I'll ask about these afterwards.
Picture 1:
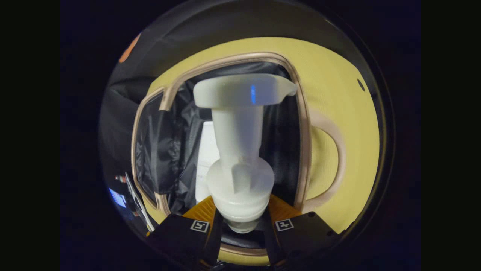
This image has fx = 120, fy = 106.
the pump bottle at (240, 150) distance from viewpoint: 61 mm
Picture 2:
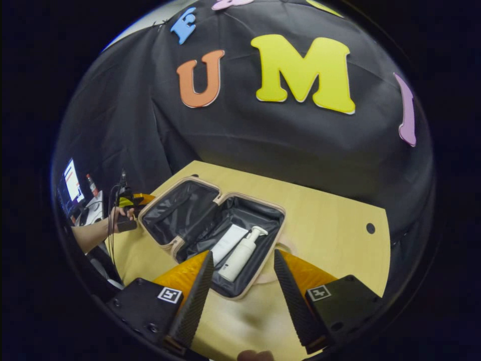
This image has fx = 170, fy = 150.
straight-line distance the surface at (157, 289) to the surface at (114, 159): 986 mm
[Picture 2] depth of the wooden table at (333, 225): 472 mm
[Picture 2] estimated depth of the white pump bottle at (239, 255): 378 mm
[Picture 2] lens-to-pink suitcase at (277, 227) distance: 465 mm
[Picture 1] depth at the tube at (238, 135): 56 mm
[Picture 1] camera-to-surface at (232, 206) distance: 71 mm
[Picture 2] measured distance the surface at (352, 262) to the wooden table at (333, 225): 164 mm
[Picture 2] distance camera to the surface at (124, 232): 482 mm
